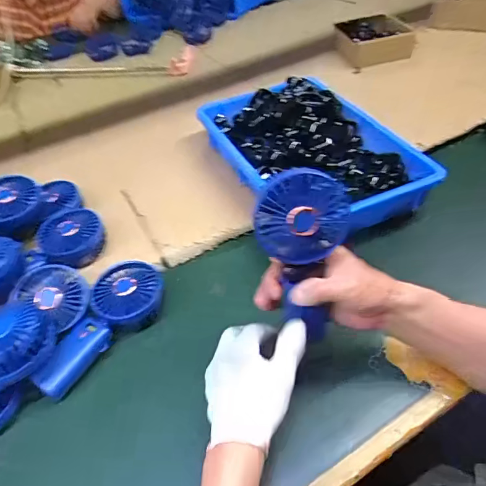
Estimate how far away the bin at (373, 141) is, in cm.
67.8
